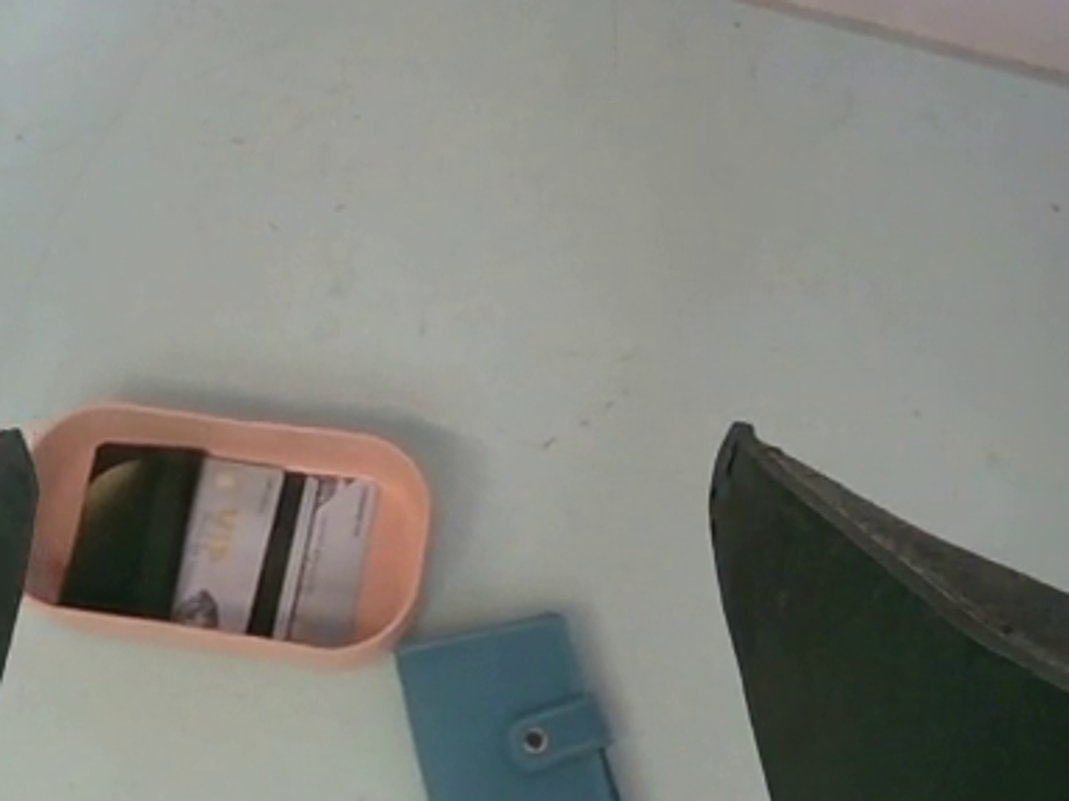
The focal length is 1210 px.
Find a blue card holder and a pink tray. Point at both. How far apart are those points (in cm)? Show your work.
Blue card holder: at (498, 701), depth ≈ 50.7 cm
Pink tray: at (294, 447), depth ≈ 57.2 cm
Gap across the image ≈ 13.5 cm
Depth gap = 57.2 - 50.7 = 6.5 cm
Distance = sqrt(gap across the image^2 + depth gap^2) = sqrt(13.5^2 + 6.5^2) = 15.0 cm
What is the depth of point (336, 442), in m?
0.56
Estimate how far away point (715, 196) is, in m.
0.65
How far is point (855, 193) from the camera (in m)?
0.64
